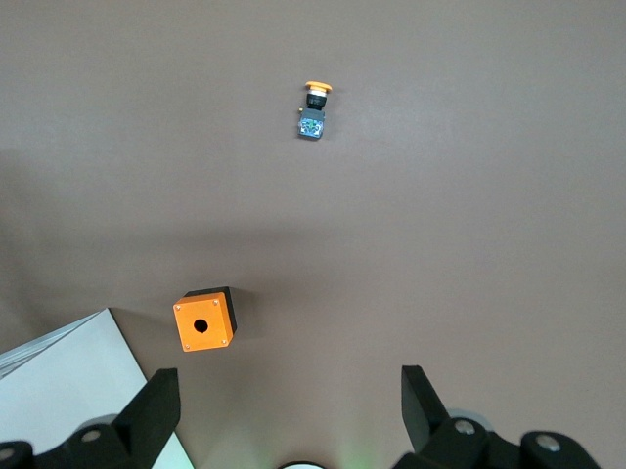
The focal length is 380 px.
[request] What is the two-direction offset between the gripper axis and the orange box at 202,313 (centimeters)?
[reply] Move 15.6 cm to the left and 10.4 cm down.
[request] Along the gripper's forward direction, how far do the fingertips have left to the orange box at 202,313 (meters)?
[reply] 0.401 m along the approach axis.
